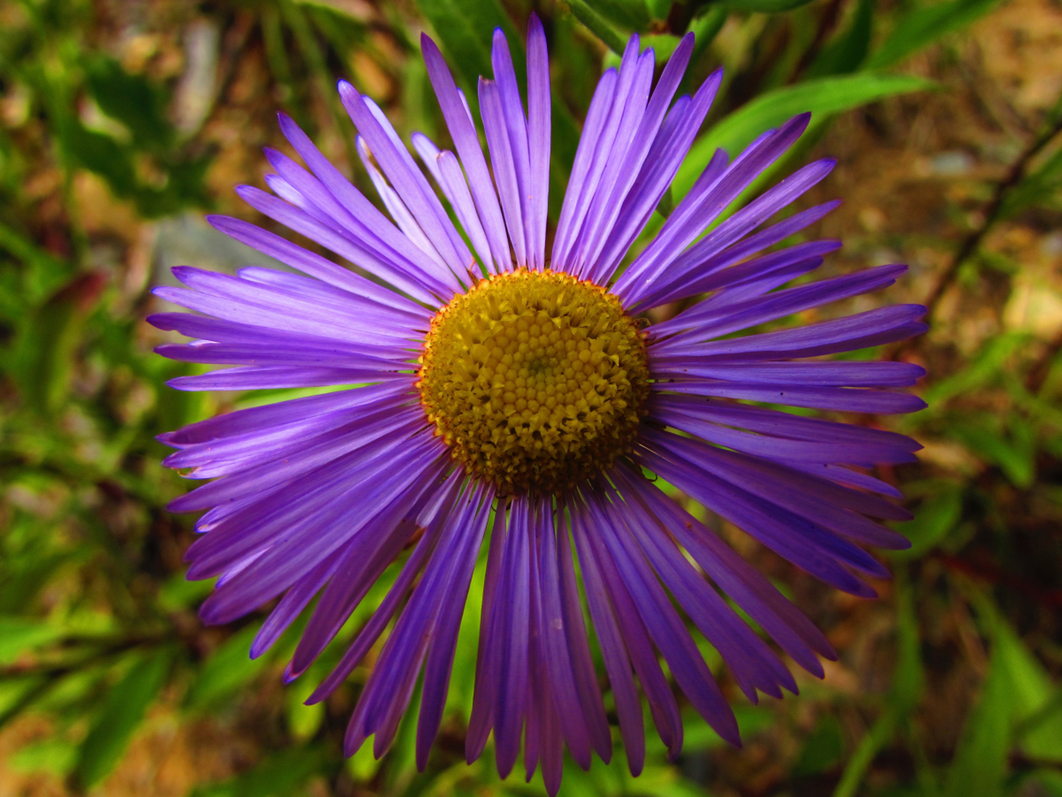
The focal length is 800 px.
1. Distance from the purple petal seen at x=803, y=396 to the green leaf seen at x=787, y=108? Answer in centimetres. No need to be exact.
about 2 cm
